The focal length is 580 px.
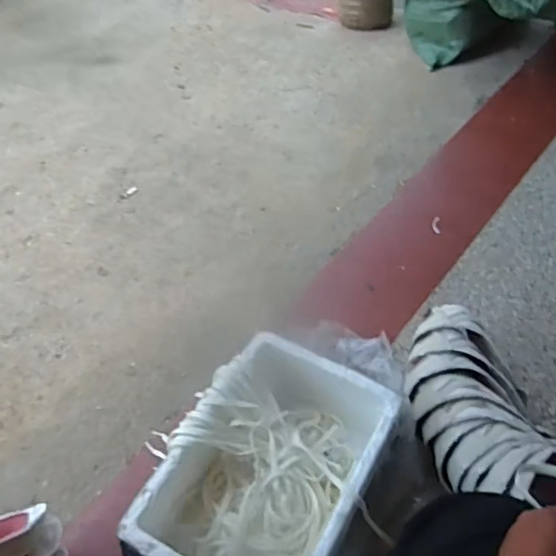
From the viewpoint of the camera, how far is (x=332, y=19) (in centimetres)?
213.0

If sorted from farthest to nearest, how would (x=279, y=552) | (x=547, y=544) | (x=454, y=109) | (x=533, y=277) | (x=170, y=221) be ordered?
(x=454, y=109) > (x=170, y=221) > (x=533, y=277) > (x=279, y=552) > (x=547, y=544)

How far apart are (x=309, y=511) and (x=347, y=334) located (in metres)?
0.351

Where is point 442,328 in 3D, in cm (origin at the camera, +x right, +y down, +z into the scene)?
(27.8, 8.4, 94.9)

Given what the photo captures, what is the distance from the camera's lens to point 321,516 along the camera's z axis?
31.32 inches

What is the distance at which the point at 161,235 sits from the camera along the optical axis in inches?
54.12

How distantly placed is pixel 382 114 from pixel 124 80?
0.835m

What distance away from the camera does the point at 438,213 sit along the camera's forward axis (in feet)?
4.165

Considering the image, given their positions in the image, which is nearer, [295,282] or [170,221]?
[295,282]

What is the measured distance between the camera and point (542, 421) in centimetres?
96.1

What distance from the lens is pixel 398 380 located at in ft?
3.297

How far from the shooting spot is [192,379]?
1.083 meters

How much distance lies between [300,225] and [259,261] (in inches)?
5.59

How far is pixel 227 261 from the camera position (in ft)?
4.158

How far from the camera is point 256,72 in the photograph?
1.855 metres

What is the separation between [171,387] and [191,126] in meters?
0.881

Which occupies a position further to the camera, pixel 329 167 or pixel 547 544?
pixel 329 167

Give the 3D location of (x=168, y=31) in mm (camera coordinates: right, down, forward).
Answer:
(-383, -877, 2071)

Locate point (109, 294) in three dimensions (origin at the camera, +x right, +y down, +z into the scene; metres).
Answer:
(-0.349, 0.032, 1.271)

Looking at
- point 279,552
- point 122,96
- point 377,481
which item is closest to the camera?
point 279,552

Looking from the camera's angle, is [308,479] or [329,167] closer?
[308,479]

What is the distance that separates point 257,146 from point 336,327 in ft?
2.348

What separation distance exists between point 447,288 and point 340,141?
585 millimetres
